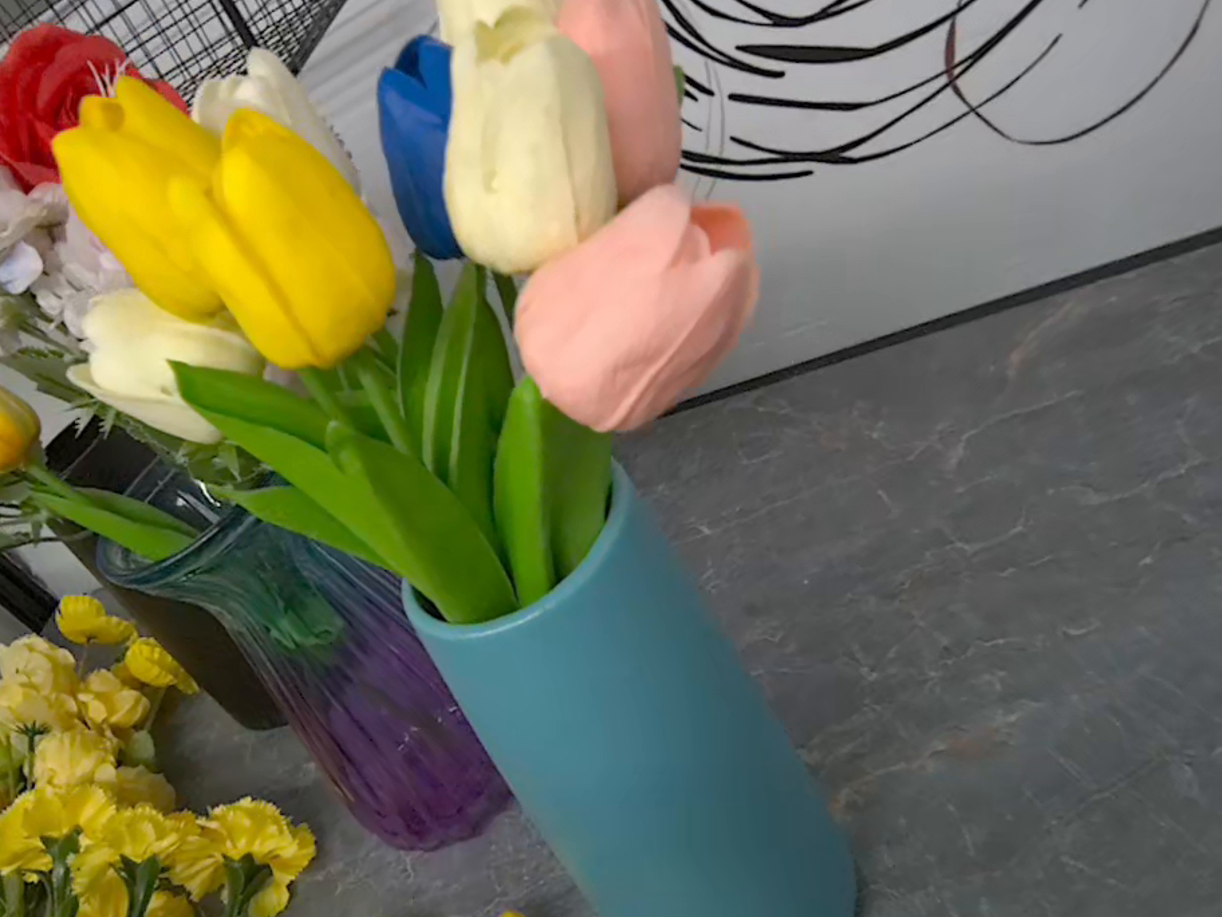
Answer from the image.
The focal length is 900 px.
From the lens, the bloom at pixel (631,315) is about 6.3 in away.
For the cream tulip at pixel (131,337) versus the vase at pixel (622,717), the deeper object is the vase.
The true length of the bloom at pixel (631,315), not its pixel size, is 1.7 in.
